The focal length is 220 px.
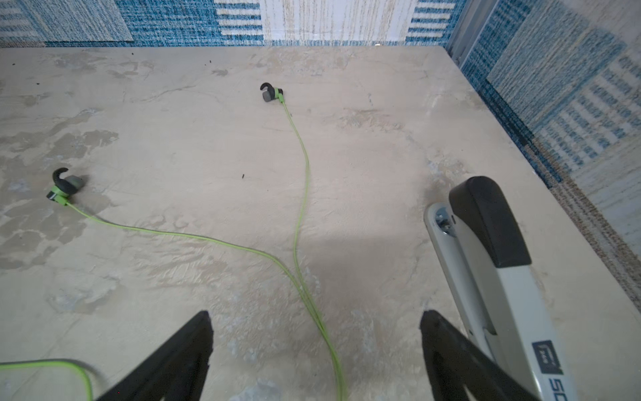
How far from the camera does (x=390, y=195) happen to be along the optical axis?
0.779 feet

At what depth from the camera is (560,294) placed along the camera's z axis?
7.55 inches

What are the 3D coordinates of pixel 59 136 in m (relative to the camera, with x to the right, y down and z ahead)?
(-0.286, -0.064, 0.250)

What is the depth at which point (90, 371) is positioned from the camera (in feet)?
0.488

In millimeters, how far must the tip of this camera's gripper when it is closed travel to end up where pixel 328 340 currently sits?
86

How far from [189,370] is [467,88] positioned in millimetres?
419

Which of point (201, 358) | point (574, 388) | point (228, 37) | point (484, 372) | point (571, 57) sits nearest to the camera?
point (484, 372)

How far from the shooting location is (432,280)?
0.638 feet

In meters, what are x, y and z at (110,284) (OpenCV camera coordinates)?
(-0.162, 0.063, 0.177)

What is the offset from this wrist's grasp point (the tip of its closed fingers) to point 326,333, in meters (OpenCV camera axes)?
(0.007, 0.044, 0.074)

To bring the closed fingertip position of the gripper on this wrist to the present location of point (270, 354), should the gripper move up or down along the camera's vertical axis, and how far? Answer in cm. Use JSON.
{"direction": "down", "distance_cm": 5.3}

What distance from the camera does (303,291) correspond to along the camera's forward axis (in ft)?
0.603

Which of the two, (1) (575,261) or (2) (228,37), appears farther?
(2) (228,37)

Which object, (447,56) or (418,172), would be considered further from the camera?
(447,56)

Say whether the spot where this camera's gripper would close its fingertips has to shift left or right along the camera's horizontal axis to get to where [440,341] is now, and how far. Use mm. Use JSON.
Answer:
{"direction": "right", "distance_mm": 44}

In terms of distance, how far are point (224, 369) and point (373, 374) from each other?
10.4cm

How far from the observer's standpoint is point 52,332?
0.158 m

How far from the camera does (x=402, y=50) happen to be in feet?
1.287

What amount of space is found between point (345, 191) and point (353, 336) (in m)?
0.123

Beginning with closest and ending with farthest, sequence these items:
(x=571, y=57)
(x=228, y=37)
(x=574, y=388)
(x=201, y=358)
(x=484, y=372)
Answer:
(x=484, y=372)
(x=201, y=358)
(x=574, y=388)
(x=571, y=57)
(x=228, y=37)

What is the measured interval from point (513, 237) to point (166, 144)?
0.330 meters

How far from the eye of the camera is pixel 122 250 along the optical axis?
0.625 feet

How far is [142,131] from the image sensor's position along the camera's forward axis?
261mm

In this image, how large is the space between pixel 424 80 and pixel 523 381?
0.351m

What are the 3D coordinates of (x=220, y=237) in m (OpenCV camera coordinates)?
(-0.086, 0.032, 0.202)

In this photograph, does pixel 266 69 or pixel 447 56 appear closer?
pixel 266 69

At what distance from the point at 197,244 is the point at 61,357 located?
0.103 meters
